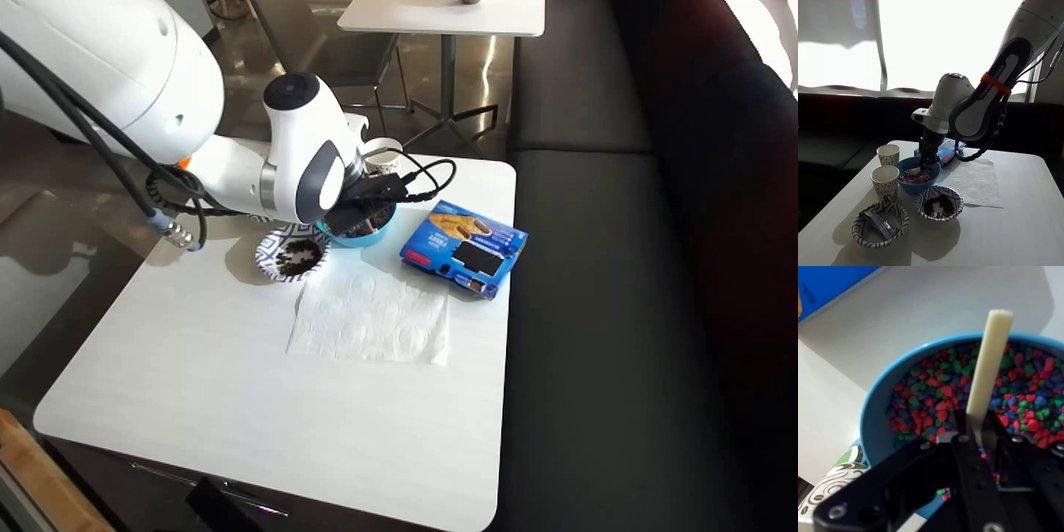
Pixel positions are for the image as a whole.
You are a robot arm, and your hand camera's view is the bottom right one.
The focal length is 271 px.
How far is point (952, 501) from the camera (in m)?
0.091
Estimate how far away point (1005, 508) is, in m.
0.077
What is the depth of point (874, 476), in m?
0.100
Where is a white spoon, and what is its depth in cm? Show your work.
Position in the image: (988, 369)
Edge pixels: (973, 372), (996, 378)
Span in the image = √((996 - 973)² + (378 - 372)²) = 24 px
Physical span ≈ 1.2 cm
Depth = focal length · physical span / span in the image = 271 · 1.2 / 24 = 13.5 cm
